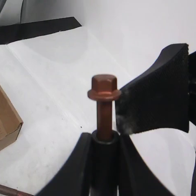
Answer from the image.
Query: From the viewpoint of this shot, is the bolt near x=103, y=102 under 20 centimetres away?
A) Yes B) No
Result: A)
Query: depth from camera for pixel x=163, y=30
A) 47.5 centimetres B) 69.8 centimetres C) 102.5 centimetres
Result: A)
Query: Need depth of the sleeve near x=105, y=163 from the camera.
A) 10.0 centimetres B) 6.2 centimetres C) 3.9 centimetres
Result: A)
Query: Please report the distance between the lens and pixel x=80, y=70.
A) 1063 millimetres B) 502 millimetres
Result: B)
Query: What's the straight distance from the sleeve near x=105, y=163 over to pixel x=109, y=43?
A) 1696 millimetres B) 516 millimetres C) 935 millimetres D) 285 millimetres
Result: B)
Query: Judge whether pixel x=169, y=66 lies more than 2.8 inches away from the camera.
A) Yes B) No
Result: A)
